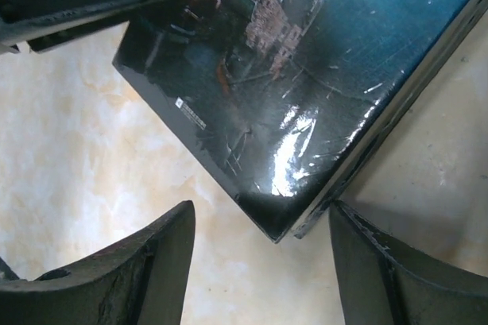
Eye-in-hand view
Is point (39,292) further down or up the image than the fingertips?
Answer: In the image, point (39,292) appears further down.
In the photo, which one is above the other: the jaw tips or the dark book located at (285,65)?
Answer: The dark book located at (285,65) appears above the jaw tips in the photo.
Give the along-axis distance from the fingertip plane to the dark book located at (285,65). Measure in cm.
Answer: Only counting the approach direction, the dark book located at (285,65) is forward of the fingertip plane by 3.9 centimetres.
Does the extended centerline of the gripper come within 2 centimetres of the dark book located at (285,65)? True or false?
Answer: false
